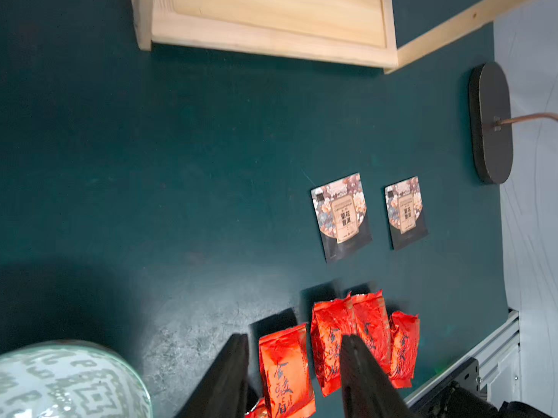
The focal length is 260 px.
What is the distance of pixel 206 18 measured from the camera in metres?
0.215

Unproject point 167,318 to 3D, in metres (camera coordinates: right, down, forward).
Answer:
(-0.094, 0.087, 0.227)

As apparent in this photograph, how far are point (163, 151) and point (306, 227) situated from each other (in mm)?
159

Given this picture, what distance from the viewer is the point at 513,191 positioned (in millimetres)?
519

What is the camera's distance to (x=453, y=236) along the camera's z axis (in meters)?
0.424

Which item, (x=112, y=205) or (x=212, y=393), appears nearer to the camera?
(x=212, y=393)

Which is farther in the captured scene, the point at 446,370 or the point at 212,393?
the point at 446,370

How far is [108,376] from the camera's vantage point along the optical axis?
194 mm

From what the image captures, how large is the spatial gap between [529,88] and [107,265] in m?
0.741

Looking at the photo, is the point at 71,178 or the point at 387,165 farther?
the point at 387,165

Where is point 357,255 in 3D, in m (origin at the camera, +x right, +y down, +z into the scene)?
(0.102, 0.055, 0.324)

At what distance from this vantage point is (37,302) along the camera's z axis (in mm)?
190

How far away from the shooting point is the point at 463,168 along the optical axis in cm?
43.6

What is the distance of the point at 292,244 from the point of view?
0.281 metres

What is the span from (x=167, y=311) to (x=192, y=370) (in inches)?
2.26

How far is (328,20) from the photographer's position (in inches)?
10.68

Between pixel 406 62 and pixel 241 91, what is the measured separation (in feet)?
0.714

